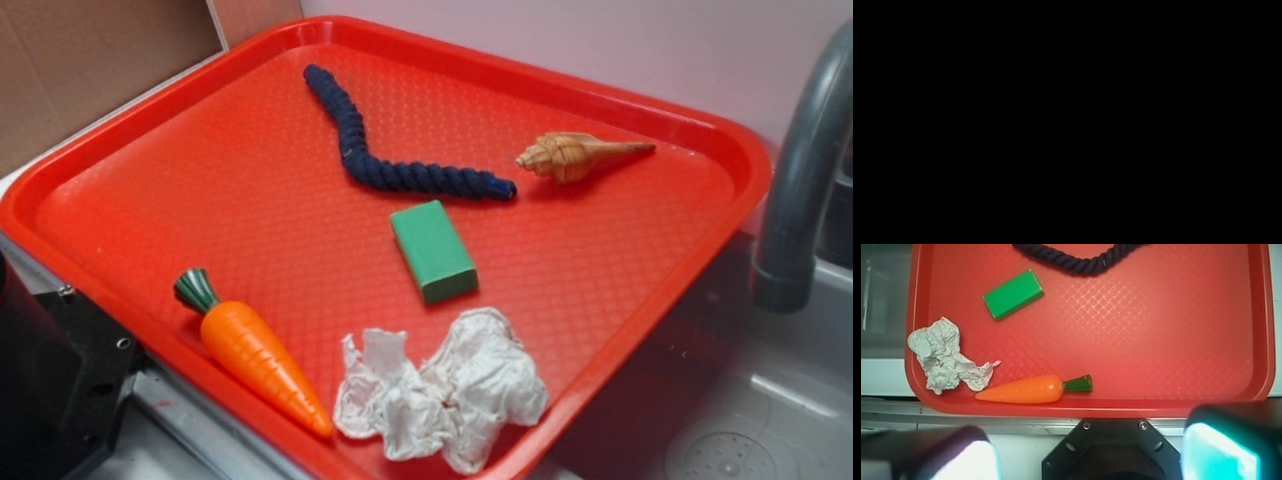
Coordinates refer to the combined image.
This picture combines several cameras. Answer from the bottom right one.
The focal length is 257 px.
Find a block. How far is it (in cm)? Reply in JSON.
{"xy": [1013, 293], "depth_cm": 28.1}
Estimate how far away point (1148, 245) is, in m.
0.297
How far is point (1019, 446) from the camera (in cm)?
28.2
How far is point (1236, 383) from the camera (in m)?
0.292
